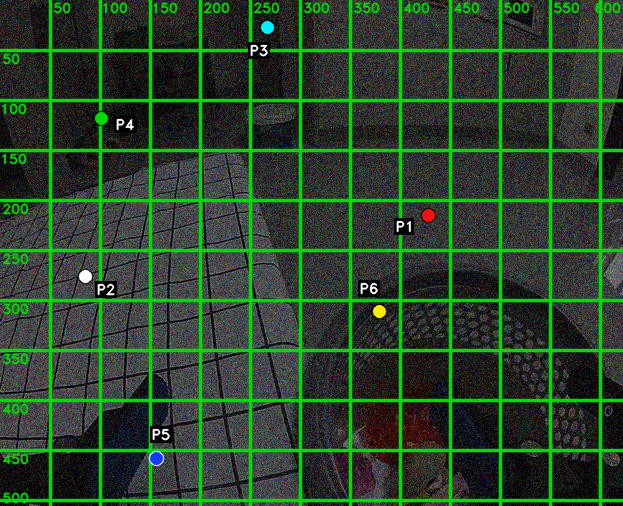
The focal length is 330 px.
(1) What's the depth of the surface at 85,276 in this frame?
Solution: Close to 11.6 in.
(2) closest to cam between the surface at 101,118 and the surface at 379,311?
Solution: The surface at 379,311 is closer.
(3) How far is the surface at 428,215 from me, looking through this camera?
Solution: Roughly 45.6 in.
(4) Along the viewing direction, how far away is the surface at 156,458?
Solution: It's roughly 6.4 in from the lens.
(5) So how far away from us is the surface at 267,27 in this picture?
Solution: Looks like 93.1 in.
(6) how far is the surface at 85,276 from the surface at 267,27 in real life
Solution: That's roughly 114.1 in.
